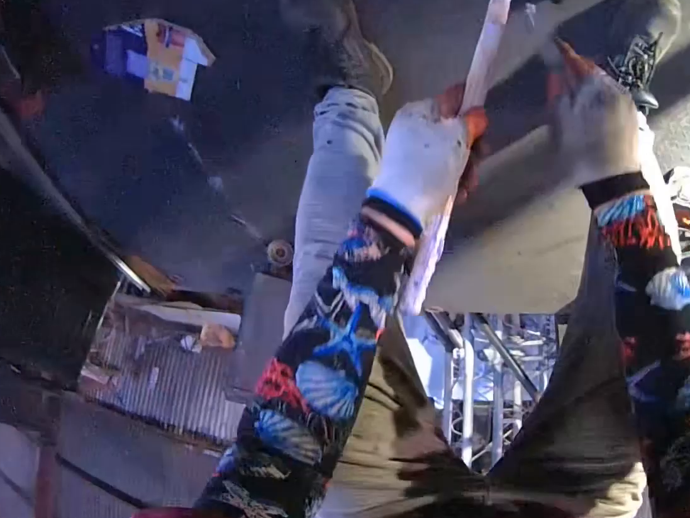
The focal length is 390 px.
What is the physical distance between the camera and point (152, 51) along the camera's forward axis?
68.8 cm

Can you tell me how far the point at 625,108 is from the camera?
25.1 cm

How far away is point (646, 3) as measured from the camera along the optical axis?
1.227 ft

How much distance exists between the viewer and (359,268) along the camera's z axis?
1.019 ft

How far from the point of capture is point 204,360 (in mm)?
4376

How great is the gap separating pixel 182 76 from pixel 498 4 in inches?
27.57

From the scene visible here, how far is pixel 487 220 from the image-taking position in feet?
3.803

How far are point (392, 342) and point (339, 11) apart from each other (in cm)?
54.8

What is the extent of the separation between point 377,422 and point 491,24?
44.0cm

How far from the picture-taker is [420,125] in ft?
1.023

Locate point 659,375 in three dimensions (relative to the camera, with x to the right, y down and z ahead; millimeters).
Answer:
(264, 108, 239)

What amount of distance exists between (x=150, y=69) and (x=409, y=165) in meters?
0.751

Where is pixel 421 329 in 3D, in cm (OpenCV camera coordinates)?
(72.1, 68.6, 362.2)

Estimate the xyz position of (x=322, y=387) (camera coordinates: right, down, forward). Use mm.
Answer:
(-20, 104, 302)

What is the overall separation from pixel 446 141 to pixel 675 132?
0.770 meters

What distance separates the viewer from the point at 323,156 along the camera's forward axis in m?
0.548

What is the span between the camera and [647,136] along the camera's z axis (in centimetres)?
44.9
